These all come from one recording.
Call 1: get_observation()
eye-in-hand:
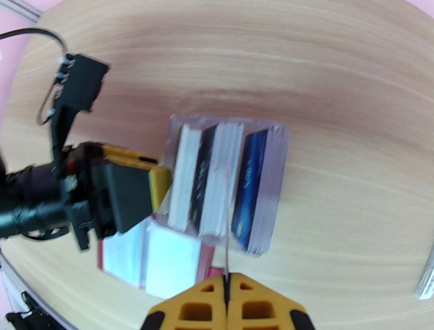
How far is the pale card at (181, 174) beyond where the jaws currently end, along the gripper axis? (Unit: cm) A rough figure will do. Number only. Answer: 11
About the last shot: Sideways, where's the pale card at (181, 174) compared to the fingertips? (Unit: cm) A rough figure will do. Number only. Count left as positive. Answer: 4
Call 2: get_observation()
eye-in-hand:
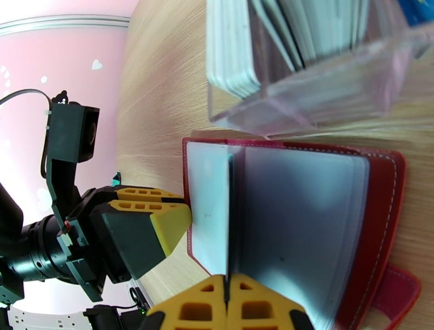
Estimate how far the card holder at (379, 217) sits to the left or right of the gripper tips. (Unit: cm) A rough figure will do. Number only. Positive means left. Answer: -5
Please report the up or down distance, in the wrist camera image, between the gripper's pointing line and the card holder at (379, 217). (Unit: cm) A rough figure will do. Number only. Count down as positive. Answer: -4
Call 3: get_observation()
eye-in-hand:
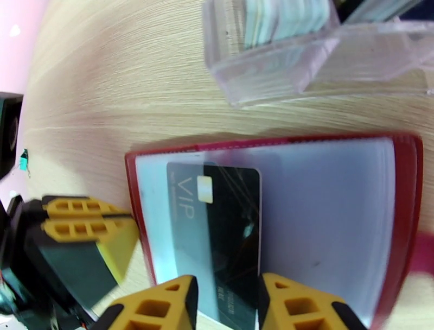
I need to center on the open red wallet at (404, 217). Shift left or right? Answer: right
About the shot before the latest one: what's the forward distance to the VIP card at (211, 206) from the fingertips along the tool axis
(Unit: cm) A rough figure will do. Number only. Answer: 7
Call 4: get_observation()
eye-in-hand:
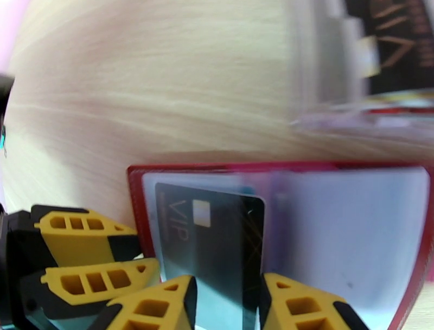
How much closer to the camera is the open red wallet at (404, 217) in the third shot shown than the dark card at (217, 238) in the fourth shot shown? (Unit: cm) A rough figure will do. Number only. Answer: 3
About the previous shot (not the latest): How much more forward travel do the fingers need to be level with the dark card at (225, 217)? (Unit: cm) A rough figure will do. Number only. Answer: 2
